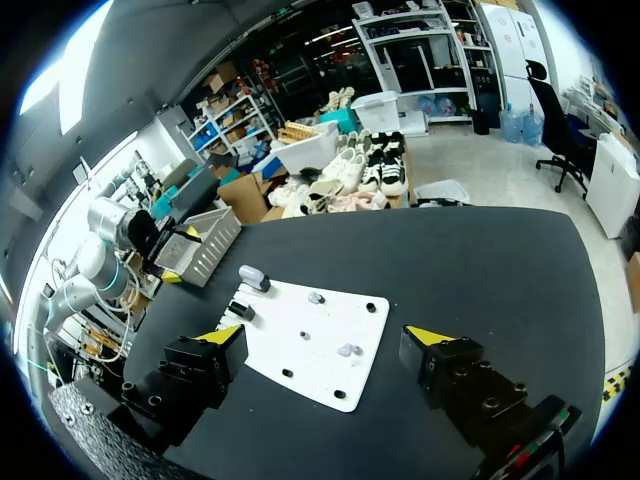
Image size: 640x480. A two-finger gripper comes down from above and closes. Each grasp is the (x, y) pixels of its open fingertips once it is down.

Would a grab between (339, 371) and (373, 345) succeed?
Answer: No

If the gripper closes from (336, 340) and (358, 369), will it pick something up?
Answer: Yes

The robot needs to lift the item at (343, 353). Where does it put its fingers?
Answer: [[341, 342], [360, 361]]

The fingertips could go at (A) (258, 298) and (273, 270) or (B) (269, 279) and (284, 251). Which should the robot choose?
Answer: A

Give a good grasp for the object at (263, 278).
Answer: [[249, 292], [263, 270]]

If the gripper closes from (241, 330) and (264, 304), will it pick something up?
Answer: Yes

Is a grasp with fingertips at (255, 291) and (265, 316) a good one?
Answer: No

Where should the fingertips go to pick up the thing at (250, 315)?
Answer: [[243, 301], [251, 326]]

